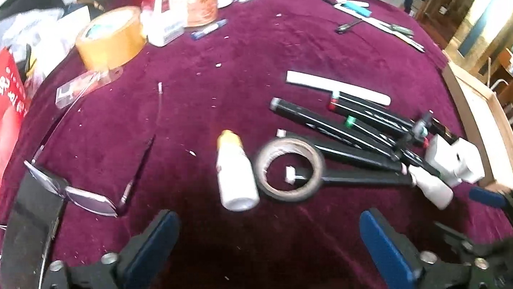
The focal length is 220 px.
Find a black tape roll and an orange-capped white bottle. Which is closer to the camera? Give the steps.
Black tape roll: at (290, 168), depth ≈ 18.8 cm
Orange-capped white bottle: at (234, 176), depth ≈ 16.4 cm
Compare the depths: 16.4 < 18.8
Answer: orange-capped white bottle
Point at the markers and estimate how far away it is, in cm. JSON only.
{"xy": [351, 132], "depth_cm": 21.9}
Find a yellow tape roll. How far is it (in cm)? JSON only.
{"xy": [110, 35], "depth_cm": 20.1}
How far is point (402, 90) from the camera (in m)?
0.30
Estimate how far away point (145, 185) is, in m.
0.17
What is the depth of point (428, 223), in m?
0.19
